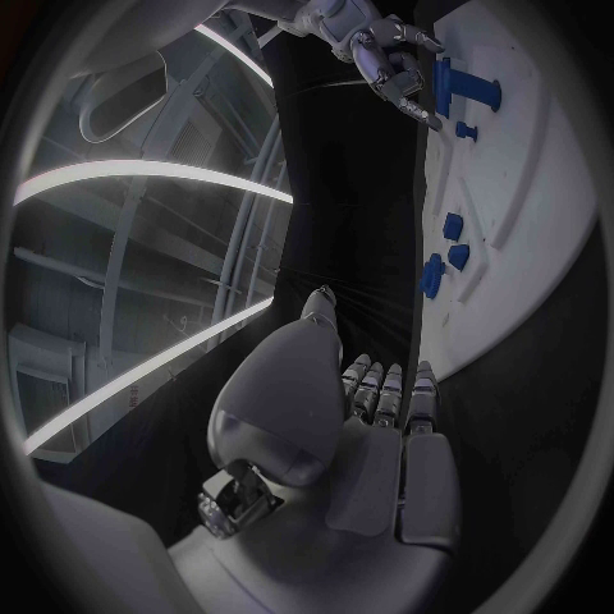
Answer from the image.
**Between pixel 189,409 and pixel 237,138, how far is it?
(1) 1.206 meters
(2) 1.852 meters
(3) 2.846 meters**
3

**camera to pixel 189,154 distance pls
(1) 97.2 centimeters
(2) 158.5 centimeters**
2

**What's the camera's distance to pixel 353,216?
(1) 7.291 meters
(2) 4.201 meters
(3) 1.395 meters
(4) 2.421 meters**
3

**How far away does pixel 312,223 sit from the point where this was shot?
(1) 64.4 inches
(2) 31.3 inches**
1

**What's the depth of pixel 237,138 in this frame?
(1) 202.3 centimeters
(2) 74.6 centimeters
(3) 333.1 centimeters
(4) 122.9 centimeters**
1

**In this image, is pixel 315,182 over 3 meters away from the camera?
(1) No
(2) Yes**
1

